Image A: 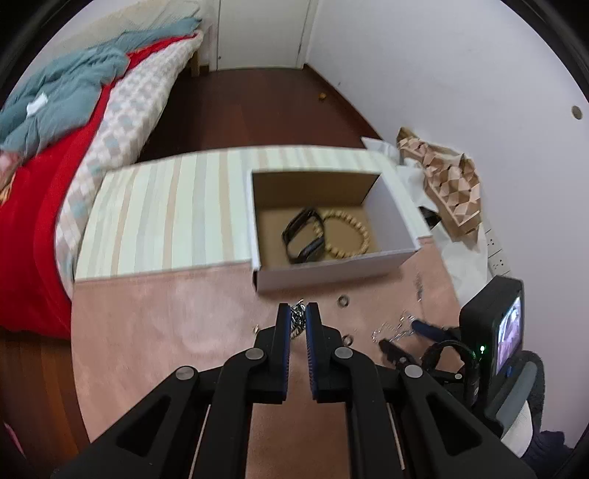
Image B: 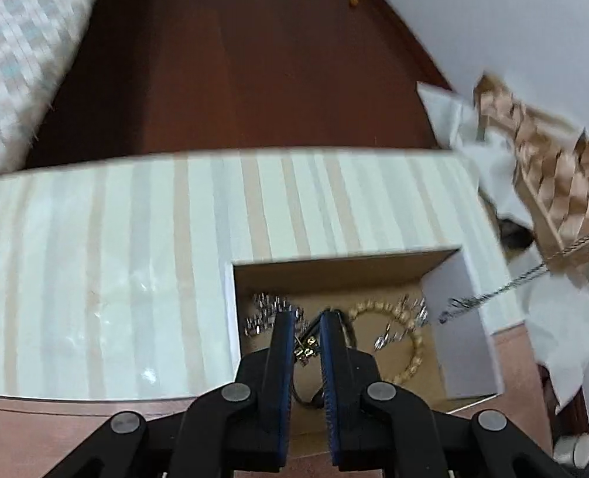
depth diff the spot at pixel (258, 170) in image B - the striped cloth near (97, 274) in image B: 7 centimeters
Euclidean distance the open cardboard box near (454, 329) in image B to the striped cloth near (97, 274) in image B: 30 centimeters
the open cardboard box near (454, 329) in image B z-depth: 27 centimeters
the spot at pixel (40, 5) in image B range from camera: 38 centimeters
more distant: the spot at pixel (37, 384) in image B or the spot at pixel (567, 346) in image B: The spot at pixel (567, 346) in image B
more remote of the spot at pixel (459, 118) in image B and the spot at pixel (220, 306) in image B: The spot at pixel (459, 118) in image B
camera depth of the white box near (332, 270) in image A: 22 centimeters
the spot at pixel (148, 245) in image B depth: 28 centimeters
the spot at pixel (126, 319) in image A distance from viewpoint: 20 centimeters
